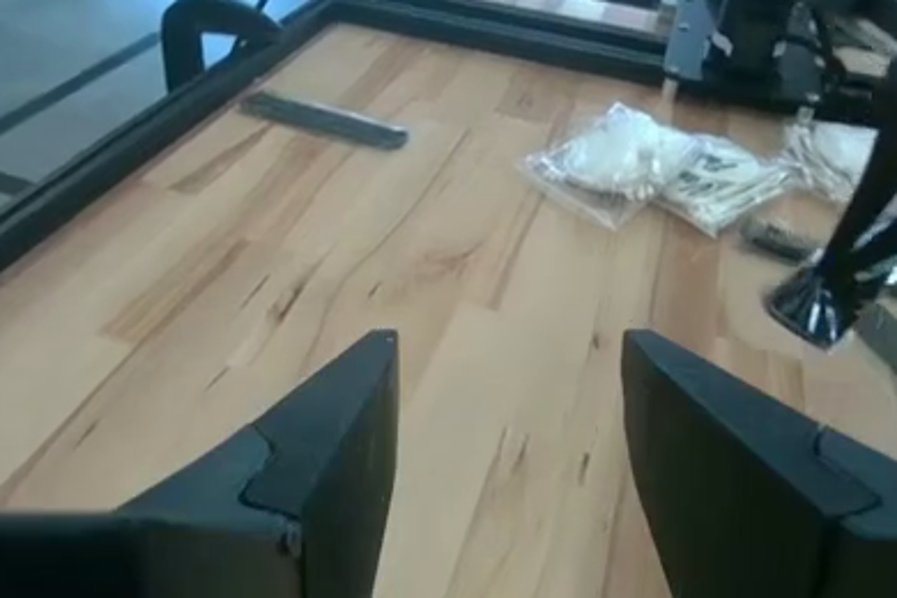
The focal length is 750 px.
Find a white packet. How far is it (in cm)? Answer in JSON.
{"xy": [603, 173], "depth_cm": 47.4}
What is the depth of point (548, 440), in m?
0.327
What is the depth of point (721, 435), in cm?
7.5
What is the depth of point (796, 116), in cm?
58.9
